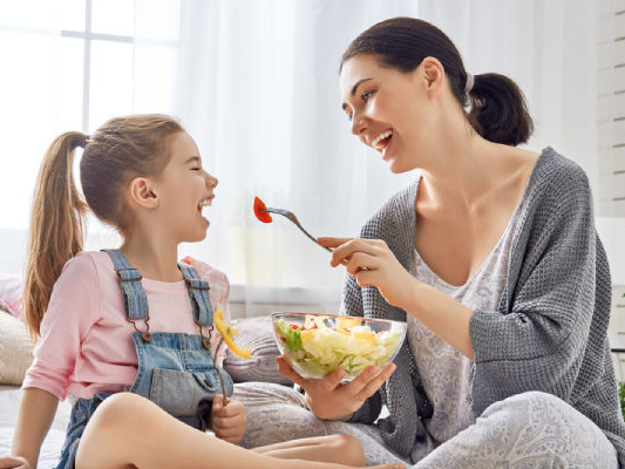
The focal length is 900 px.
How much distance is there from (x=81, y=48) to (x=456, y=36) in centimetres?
157

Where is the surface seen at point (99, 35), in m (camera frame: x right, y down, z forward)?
(-0.71, -0.67, 2.98)

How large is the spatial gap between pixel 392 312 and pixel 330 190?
5.30ft

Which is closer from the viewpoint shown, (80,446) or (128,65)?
(80,446)

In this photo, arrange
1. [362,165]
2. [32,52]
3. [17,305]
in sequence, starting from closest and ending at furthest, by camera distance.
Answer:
1. [17,305]
2. [32,52]
3. [362,165]

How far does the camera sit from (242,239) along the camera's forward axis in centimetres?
308

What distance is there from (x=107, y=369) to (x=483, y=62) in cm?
267

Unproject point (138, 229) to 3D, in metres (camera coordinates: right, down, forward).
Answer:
(-0.33, -0.01, 1.68)

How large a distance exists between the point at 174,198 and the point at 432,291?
528 mm

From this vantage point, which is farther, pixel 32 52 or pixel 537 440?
pixel 32 52

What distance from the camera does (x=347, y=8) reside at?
3432 millimetres

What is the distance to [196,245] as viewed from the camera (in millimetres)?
2987

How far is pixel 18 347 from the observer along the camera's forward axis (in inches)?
85.0

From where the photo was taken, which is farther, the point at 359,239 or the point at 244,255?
the point at 244,255

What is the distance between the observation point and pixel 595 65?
389 centimetres

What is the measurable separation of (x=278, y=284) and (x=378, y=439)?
5.05 feet

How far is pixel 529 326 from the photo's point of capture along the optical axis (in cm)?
144

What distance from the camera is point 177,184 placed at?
1.69 meters

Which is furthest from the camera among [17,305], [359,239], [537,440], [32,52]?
[32,52]

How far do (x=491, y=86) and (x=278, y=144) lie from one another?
144 cm

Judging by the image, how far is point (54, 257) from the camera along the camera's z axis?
1.68 metres

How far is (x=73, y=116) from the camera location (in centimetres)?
289

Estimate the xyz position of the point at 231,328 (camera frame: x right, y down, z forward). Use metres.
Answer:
(-0.13, 0.16, 1.49)
